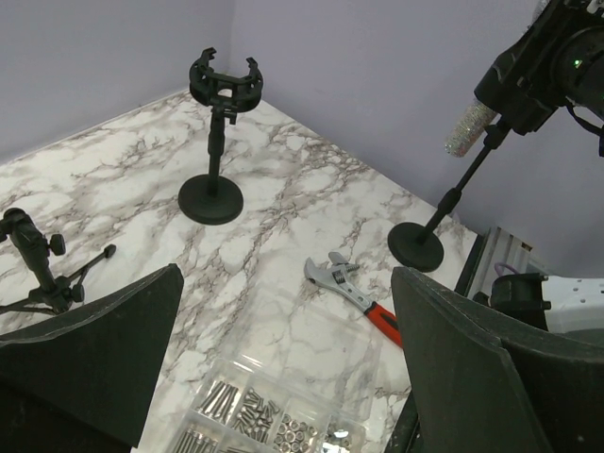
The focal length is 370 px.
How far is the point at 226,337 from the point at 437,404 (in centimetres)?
43.0

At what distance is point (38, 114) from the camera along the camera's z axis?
0.597 metres

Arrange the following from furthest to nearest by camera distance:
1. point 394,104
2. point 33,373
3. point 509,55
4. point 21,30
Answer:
point 394,104 → point 21,30 → point 509,55 → point 33,373

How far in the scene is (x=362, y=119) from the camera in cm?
82.2

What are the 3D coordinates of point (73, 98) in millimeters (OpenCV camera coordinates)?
(-401, -230, 634)

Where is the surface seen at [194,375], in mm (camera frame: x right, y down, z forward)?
(-136, 179, 457)

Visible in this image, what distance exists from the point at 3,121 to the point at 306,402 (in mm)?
610

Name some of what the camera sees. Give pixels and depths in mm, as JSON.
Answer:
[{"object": "microphone", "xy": [469, 130], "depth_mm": 527}, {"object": "slanted stand pole", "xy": [420, 247], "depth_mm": 684}]

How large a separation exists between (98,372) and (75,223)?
548 millimetres

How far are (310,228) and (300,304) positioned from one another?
15.5 cm

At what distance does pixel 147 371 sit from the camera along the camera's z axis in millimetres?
116

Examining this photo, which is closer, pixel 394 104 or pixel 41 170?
pixel 41 170

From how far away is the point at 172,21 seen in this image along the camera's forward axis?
2.348ft

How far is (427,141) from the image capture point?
0.771m

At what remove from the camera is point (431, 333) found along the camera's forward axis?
10.6 centimetres

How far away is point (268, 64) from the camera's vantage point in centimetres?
87.2

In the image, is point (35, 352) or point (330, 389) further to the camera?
point (330, 389)

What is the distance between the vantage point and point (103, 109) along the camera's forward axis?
69.7 cm
